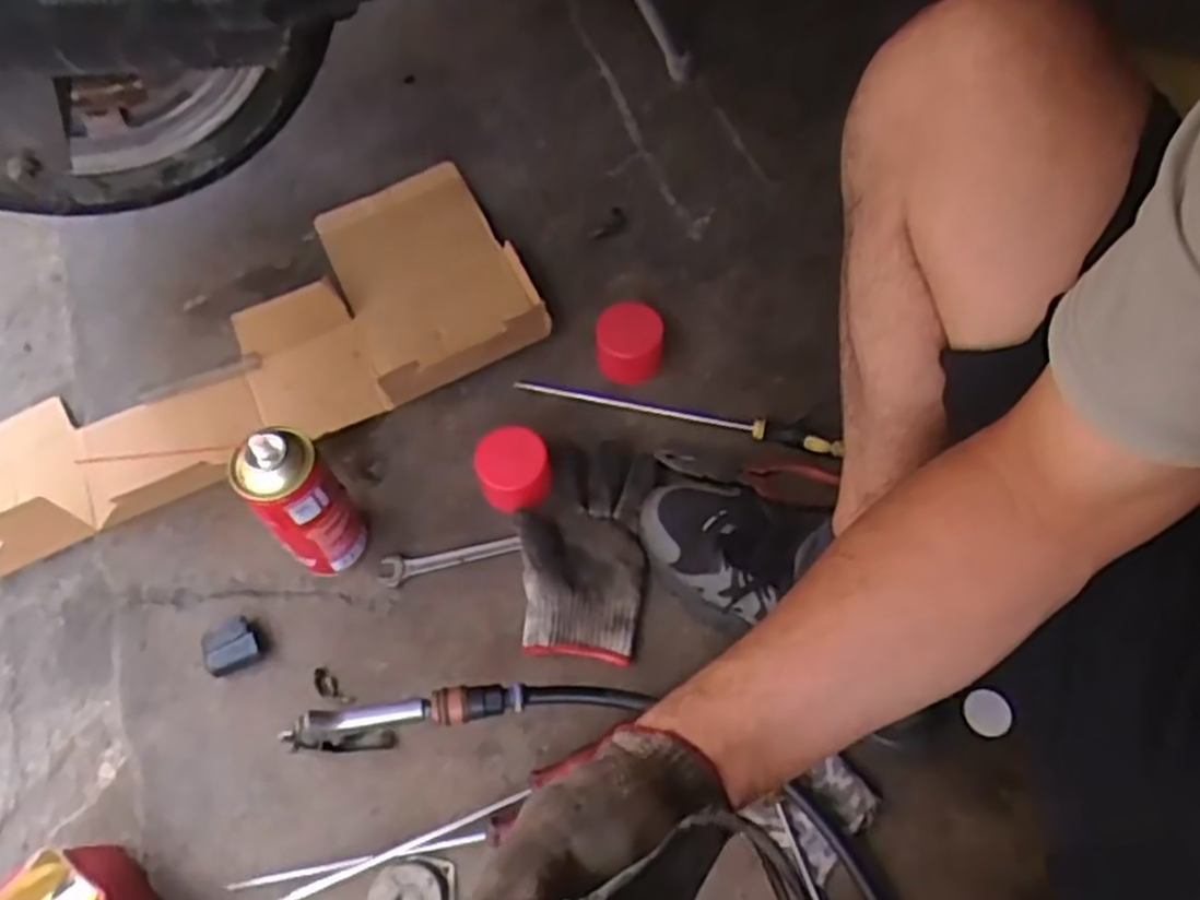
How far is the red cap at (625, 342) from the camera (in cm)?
84.1
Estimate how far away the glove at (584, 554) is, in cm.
74.7
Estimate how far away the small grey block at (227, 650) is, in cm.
72.3
